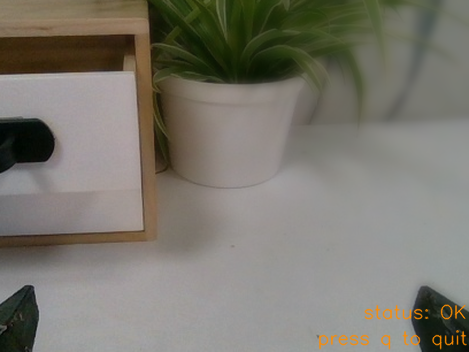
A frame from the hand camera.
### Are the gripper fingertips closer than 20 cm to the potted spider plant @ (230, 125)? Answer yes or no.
no

